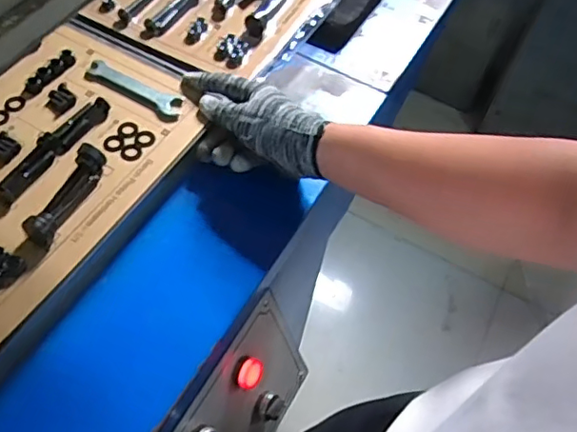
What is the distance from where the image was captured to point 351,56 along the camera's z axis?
2.339 feet

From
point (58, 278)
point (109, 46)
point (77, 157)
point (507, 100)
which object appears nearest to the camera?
point (58, 278)

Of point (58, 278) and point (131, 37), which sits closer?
point (58, 278)

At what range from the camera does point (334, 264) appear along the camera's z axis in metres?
1.655

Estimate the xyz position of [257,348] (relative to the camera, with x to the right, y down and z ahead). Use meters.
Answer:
(-0.034, 0.147, 0.636)

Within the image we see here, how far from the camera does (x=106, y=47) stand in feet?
2.091

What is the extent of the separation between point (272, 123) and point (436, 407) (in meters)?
0.279

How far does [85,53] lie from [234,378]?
380mm

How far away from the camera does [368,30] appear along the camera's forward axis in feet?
2.466

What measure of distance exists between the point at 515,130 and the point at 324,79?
4.957 feet

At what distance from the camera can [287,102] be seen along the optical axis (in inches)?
21.03

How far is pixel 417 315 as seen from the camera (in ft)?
5.473

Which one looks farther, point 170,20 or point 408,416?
point 170,20

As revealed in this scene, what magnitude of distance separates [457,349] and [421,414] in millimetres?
1321

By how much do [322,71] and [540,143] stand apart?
0.322 m

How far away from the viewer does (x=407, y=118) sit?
1.715 metres

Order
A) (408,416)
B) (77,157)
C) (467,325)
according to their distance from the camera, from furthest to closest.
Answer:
(467,325) → (77,157) → (408,416)

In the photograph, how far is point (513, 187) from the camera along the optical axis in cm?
42.9

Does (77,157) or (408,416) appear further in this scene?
(77,157)

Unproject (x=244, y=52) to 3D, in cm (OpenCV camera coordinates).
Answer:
(-5.2, -19.2, 67.3)

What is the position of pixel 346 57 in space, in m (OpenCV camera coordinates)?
(0.072, -0.198, 0.714)

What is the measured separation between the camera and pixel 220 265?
20.71 inches

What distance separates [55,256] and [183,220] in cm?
11.8
